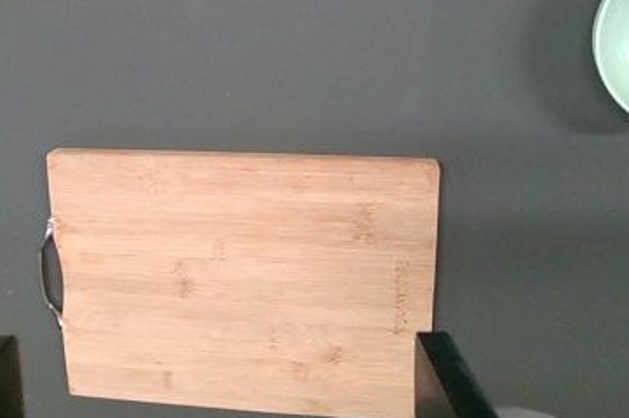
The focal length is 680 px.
I need the width of the wooden cutting board @ (236,281). Answer in cm. No need to be exact. Answer in a sentence. The real width of the wooden cutting board @ (236,281) is roughly 32 centimetres.
what is distance of the wooden cutting board @ (236,281) to the camera
Answer in cm. No need to be exact. Answer in a sentence. The wooden cutting board @ (236,281) lies at roughly 58 centimetres from the camera.
